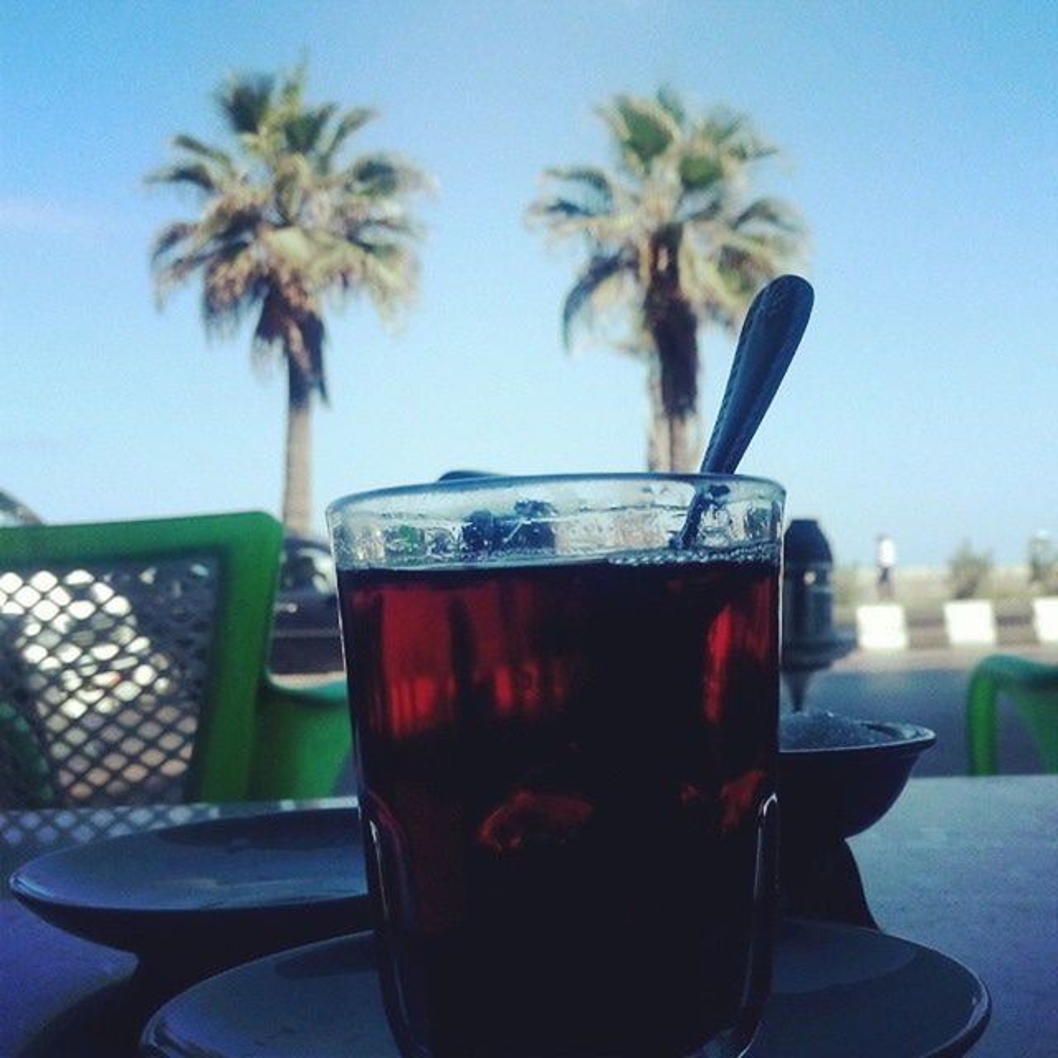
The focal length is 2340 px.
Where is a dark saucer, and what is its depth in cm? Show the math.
Pixel: (205, 888)
Endpoints: (27, 905), (364, 878)
Size in the image = sqrt((364 - 27)^2 + (905 - 878)^2) = 338 px
Physical size: about 7.2 cm
Depth = focal length * physical size / size in the image = 2340 * 7.2 / 338 = 49.8 cm
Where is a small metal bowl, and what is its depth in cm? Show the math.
Pixel: (847, 779)
Endpoints: (781, 815), (934, 733)
Size in the image = sqrt((934 - 781)^2 + (815 - 733)^2) = 174 px
Physical size: about 3.6 cm
Depth = focal length * physical size / size in the image = 2340 * 3.6 / 174 = 48.4 cm
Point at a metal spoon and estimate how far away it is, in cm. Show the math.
Pixel: (754, 379)
Endpoints: (681, 548), (797, 276)
Size in the image = sqrt((797 - 681)^2 + (548 - 276)^2) = 296 px
Physical size: about 5.5 cm
Depth = focal length * physical size / size in the image = 2340 * 5.5 / 296 = 43.5 cm
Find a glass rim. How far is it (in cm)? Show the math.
Pixel: (548, 478)
Endpoints: (326, 508), (772, 478)
Size in the image = sqrt((772 - 326)^2 + (508 - 478)^2) = 447 px
Physical size: about 7.5 cm
Depth = focal length * physical size / size in the image = 2340 * 7.5 / 447 = 39.3 cm
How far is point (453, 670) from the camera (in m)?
0.401
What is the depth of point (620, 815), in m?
0.397
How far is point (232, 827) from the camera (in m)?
0.554
